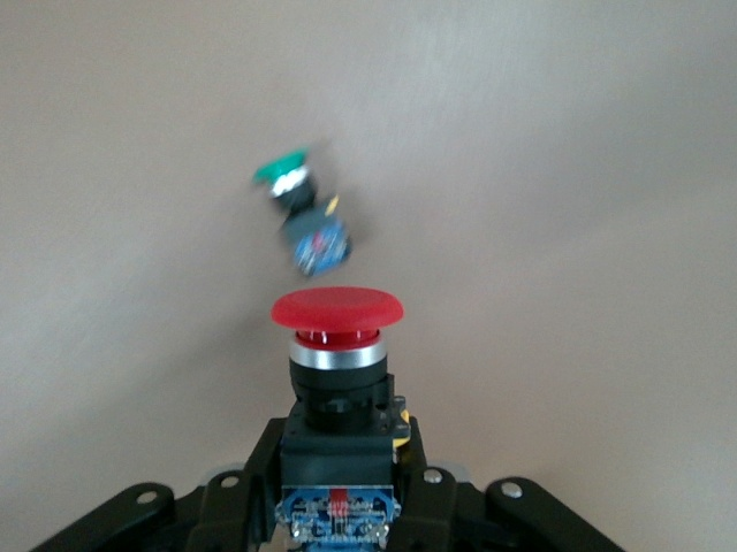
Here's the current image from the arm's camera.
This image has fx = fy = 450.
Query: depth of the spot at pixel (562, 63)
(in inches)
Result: Approximately 11.6 in.
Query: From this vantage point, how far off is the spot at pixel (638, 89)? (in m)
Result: I'd estimate 0.301 m.
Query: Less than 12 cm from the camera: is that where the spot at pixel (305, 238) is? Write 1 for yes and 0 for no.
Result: 0
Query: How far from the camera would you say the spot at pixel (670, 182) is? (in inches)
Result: Close to 12.5 in.
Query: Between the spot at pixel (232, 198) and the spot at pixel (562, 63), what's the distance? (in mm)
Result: It's about 243 mm.
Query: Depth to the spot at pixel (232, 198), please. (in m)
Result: Around 0.313 m.
